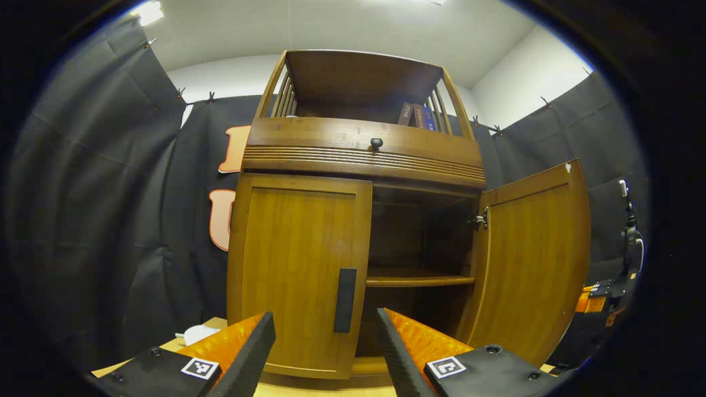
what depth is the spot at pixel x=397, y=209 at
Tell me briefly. Roughly 779 millimeters.
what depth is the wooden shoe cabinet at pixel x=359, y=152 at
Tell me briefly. Roughly 454 millimeters.
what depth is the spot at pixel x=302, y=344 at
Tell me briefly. Roughly 347 millimeters.
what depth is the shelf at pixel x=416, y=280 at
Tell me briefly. Roughly 421 millimeters.
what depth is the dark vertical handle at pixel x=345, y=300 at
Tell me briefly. Roughly 356 millimeters.
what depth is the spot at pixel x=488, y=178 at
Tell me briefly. Roughly 1087 millimeters.
